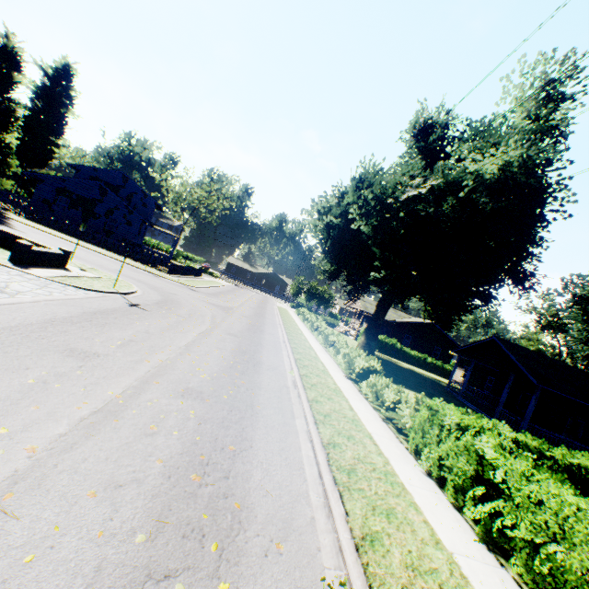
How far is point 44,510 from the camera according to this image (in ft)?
10.5

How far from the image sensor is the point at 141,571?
9.83ft

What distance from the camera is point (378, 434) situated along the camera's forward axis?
29.9 ft

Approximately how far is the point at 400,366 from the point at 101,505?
3226cm

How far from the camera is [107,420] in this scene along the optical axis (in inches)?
197

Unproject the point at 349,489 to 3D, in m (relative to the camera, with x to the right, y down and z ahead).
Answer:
(1.05, 3.73, 5.64)

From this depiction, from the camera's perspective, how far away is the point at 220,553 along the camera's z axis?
11.5 ft

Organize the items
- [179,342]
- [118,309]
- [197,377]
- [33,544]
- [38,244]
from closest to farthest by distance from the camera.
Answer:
[33,544], [197,377], [179,342], [118,309], [38,244]

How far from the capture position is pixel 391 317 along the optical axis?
43719 millimetres

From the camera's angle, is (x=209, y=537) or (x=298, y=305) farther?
(x=298, y=305)

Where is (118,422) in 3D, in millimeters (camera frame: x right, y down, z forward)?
(-3025, 2204, 5055)

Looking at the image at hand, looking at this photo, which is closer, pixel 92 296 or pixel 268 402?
pixel 268 402

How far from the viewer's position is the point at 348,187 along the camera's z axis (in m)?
27.8

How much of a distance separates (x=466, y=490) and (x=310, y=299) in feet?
183

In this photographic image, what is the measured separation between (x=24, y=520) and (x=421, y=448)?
8.72 meters

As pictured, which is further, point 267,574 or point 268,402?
point 268,402

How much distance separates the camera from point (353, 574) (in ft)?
12.6

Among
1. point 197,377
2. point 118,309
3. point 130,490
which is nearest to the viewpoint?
point 130,490

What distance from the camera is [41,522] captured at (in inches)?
121

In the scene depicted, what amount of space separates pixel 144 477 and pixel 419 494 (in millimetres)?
5699

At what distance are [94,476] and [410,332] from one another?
1740 inches

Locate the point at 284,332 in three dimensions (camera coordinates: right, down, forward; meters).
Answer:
(-0.73, 2.90, 22.33)

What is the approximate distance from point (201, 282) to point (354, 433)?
3138 centimetres
